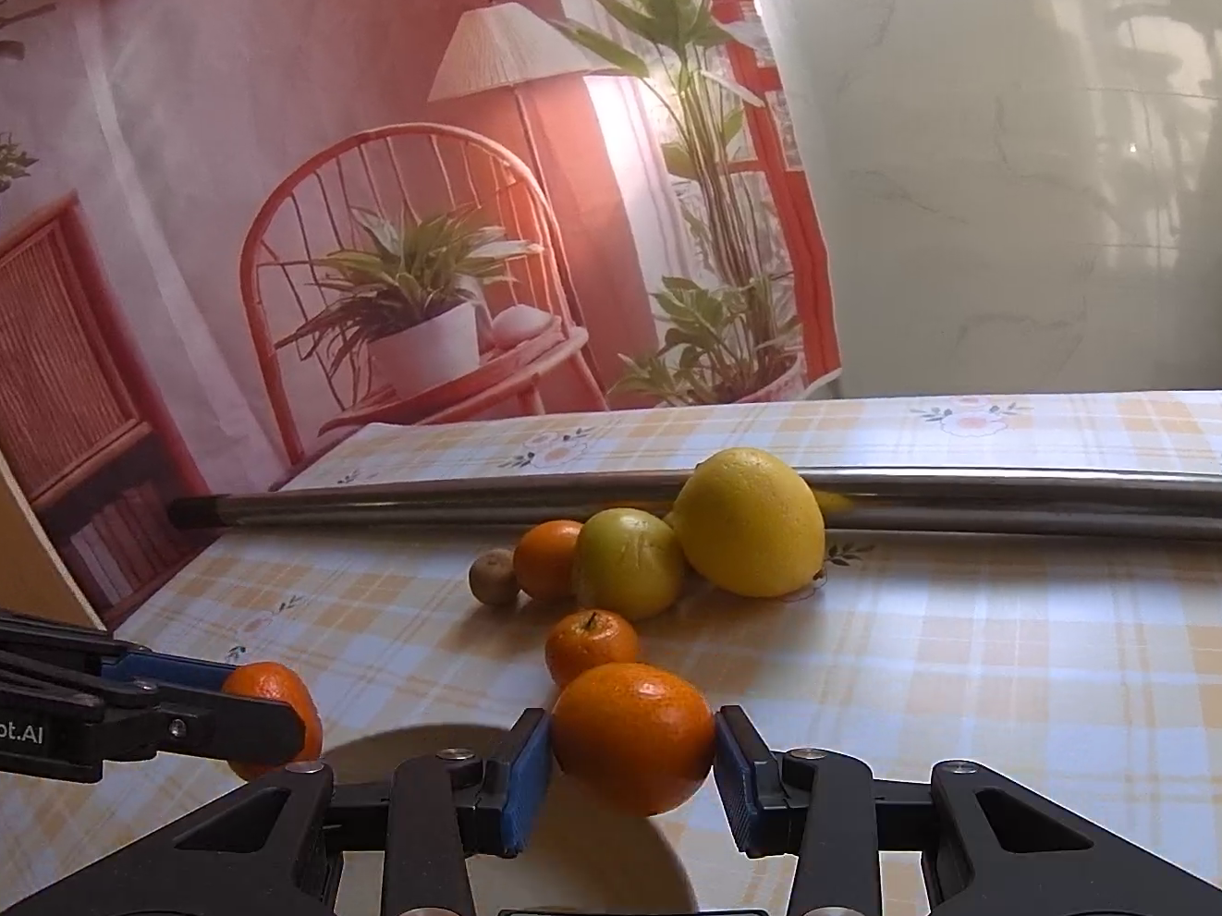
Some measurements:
I'm about to grab the tangerine at x=630, y=730. How wide is it? In meters, please. Return JSON. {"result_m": 0.032}
which is deeper the tangerine at x=630, y=730 or the rod
Return JSON. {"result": "rod"}
